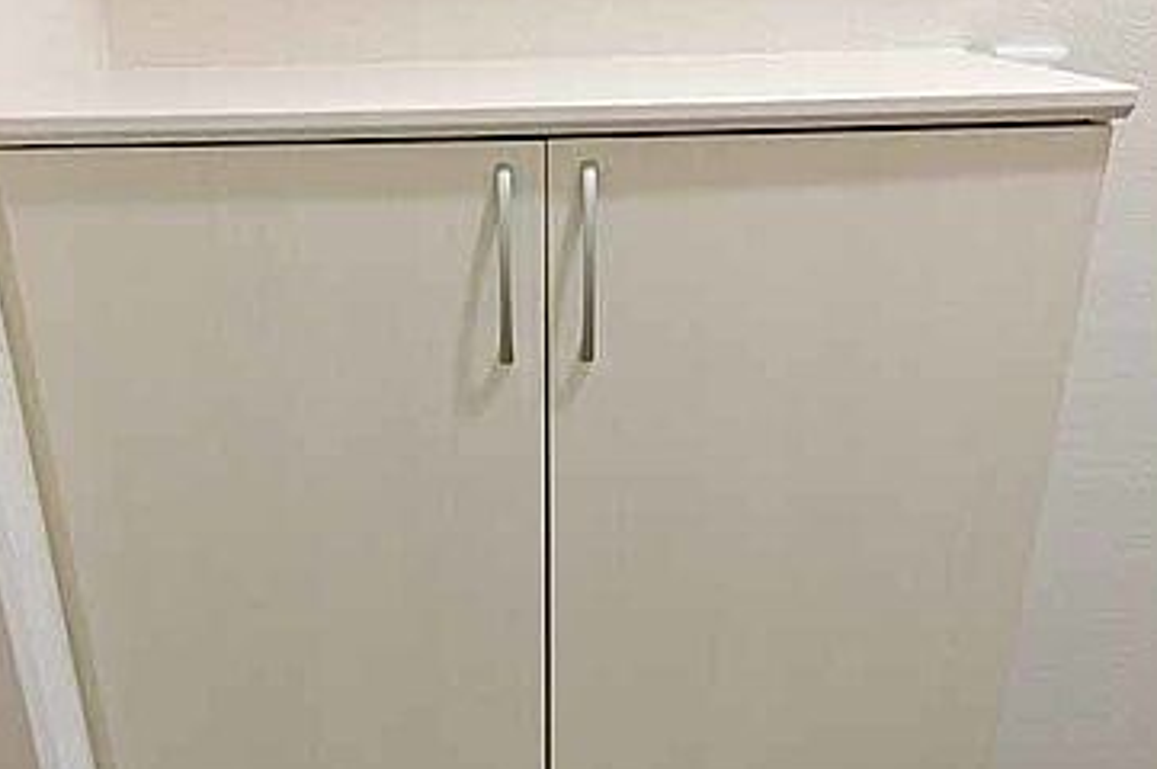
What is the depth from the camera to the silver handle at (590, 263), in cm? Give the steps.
Edges: (589, 160), (589, 366)
Physical size across the line of sight ~ 15.8 cm
Size in pixels = 366 - 160 = 206 px
Focal length ~ 1050 px
Depth = focal length * physical size / size in pixels = 1050 * 15.8 / 206 = 80.5 cm
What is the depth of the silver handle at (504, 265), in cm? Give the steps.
Edges: (503, 164), (506, 367)
Physical size across the line of sight ~ 15.7 cm
Size in pixels = sqrt((506 - 503)**2 + (367 - 164)**2) = 203 px
Depth = focal length * physical size / size in pixels = 1050 * 15.7 / 203 = 81.2 cm
